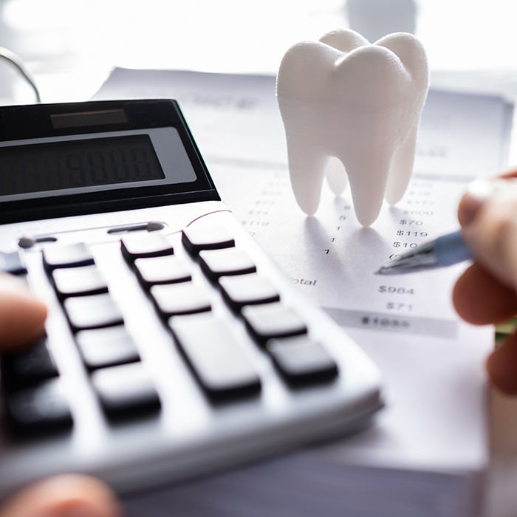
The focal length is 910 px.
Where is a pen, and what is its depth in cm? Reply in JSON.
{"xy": [430, 255], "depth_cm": 27.2}
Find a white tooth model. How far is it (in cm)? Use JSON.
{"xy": [353, 117], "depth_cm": 29.8}
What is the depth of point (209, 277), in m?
0.27
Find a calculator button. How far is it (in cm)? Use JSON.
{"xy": [215, 356], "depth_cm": 23.1}
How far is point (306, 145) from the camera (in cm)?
31.6
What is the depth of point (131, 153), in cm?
32.1
